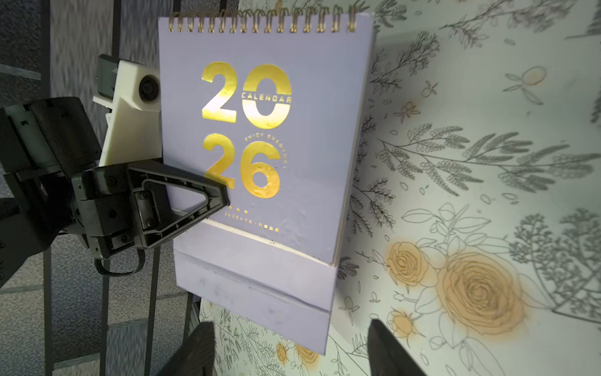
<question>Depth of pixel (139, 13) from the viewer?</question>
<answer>445 mm.</answer>
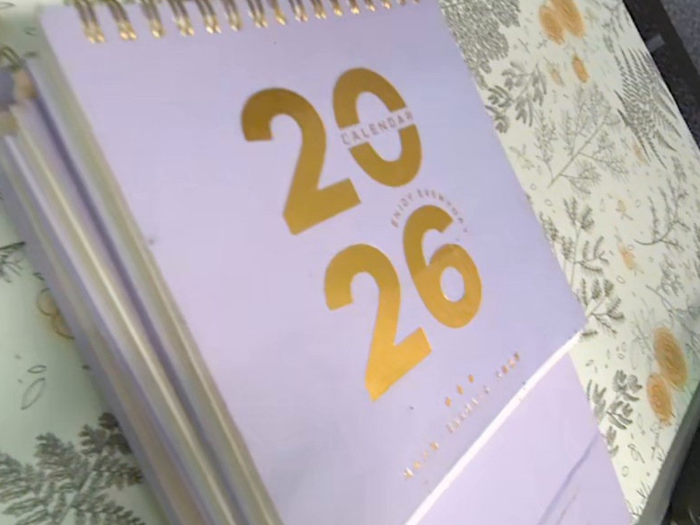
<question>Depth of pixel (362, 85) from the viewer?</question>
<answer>187 mm.</answer>
